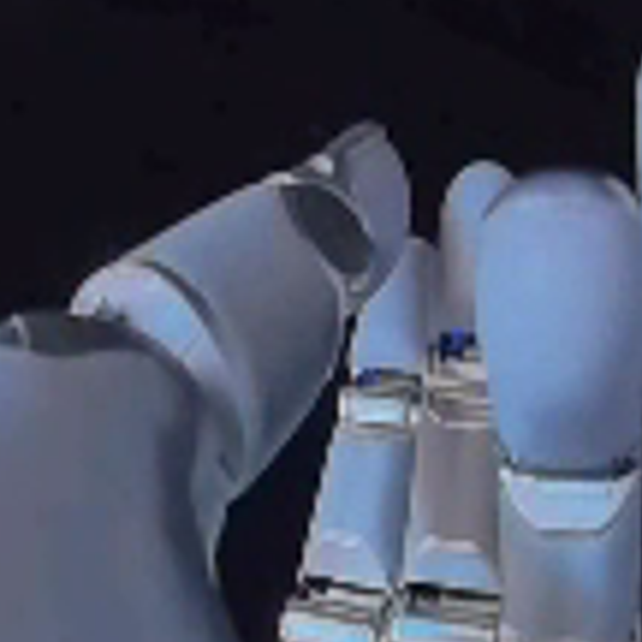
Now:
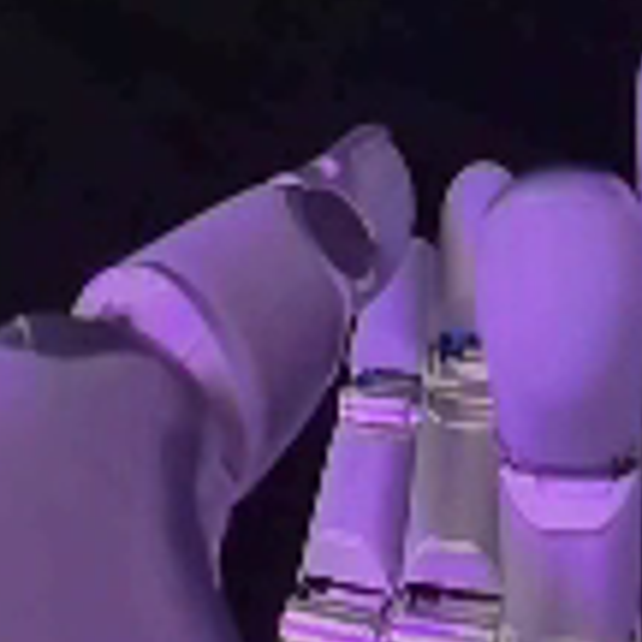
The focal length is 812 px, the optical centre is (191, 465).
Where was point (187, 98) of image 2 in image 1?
[191, 41]
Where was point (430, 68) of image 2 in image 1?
[433, 6]
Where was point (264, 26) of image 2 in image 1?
out of view
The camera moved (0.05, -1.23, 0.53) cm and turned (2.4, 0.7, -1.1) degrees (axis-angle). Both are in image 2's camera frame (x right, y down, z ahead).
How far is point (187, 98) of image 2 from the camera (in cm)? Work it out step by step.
In image 1: (191, 41)
Lens distortion: too large to triangulate
Estimated depth ≈ 66.6 cm
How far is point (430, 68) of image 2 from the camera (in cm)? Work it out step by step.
In image 1: (433, 6)
Lens distortion: too large to triangulate
Estimated depth ≈ 62.7 cm
